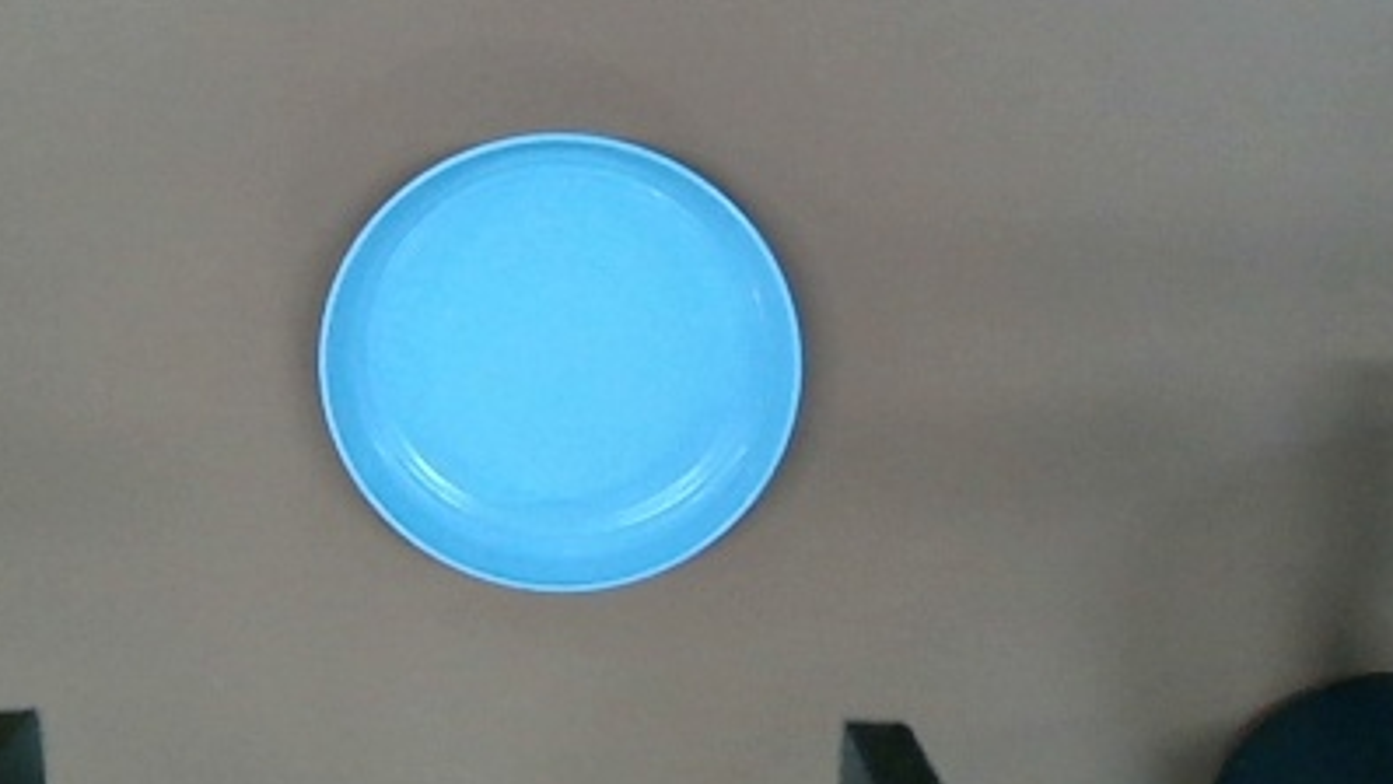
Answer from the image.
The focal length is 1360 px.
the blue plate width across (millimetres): 204
